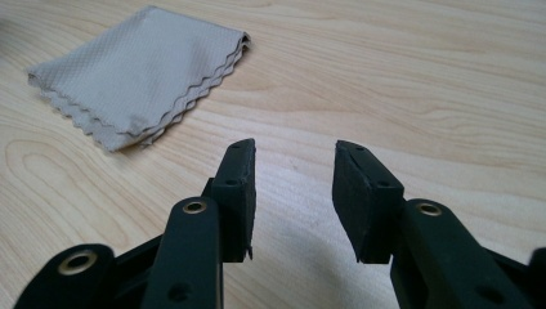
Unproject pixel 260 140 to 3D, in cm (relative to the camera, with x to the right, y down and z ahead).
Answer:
(-0.7, -0.9, 16.7)

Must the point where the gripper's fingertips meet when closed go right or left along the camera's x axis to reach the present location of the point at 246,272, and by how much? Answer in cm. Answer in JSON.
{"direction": "left", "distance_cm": 2.0}

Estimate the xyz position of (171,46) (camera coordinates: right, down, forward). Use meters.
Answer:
(-0.082, -0.089, 0.229)

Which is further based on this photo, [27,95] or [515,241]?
[27,95]

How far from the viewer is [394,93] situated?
0.180 meters

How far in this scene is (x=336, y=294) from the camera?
116mm

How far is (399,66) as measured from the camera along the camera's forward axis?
0.639 ft

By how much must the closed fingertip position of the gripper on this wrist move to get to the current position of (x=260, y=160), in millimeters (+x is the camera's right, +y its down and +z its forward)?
(-15, -5, 46)

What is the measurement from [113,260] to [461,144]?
0.553 ft

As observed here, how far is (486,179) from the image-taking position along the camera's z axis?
0.457 feet

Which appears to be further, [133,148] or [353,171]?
[133,148]

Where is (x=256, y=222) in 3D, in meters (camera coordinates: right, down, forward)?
(-0.007, 0.033, 0.138)

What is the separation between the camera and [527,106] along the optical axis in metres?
0.164

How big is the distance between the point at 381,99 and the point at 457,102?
0.045 metres

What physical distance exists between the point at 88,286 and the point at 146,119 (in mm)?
150

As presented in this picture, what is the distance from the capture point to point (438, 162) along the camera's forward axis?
0.483 ft

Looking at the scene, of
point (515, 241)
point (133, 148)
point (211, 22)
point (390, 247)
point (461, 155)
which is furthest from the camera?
point (211, 22)

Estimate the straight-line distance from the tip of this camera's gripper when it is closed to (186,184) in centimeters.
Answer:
7.0

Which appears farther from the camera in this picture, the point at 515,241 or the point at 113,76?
the point at 113,76

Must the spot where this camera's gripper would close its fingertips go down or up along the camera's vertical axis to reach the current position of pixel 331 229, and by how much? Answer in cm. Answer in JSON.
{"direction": "down", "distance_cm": 2.7}

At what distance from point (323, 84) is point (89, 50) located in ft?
0.639

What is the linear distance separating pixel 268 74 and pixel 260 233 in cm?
11.8

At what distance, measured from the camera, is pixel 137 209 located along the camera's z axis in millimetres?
147

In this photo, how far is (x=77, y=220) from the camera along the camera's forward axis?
147 millimetres

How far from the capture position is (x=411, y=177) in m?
0.144

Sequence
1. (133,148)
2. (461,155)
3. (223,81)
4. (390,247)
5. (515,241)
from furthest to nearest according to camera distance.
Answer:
(223,81)
(133,148)
(461,155)
(515,241)
(390,247)

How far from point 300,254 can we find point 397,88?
0.125 m
